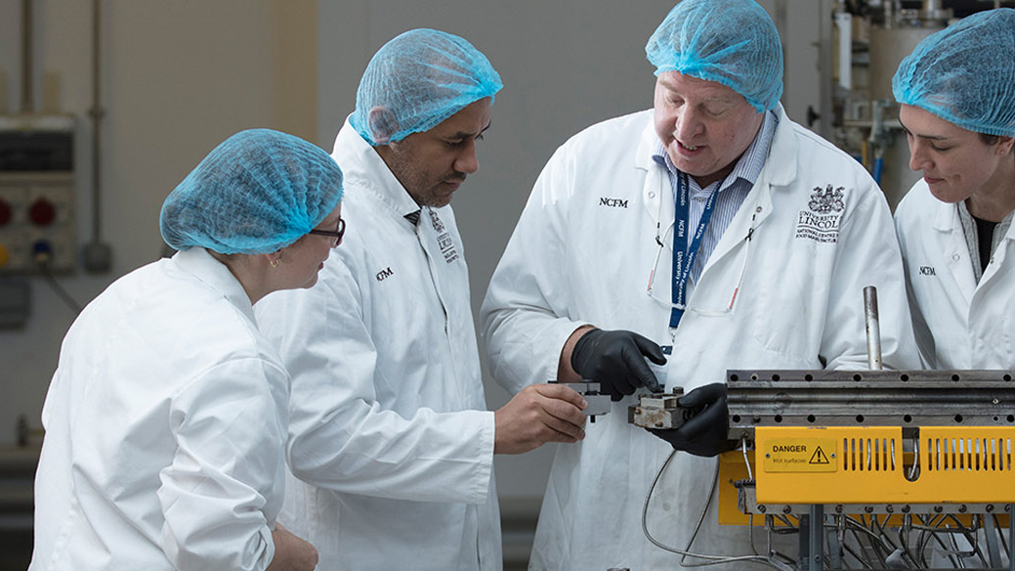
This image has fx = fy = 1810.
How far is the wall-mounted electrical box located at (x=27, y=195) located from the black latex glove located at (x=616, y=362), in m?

2.440 meters.

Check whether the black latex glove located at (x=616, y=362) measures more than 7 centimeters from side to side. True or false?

True.

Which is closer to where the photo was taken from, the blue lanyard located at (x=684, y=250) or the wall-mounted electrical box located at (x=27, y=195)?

The blue lanyard.

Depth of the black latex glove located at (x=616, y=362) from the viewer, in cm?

244.6 centimeters.

